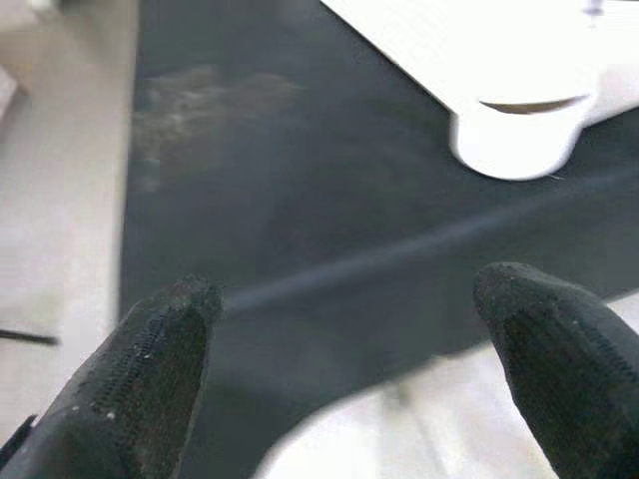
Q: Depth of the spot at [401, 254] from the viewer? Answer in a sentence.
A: The distance between the lens and the spot at [401, 254] is 0.251 meters.
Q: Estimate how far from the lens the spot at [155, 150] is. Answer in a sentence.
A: The depth of the spot at [155, 150] is 0.360 meters.
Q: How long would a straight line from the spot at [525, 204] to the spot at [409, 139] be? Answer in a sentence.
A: In the real scene, the spot at [525, 204] and the spot at [409, 139] are separated by 0.095 meters, point to point.
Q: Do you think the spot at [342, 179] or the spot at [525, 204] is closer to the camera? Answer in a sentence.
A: Of the spot at [342, 179] and the spot at [525, 204], the one in front from the camera's view is the spot at [525, 204].
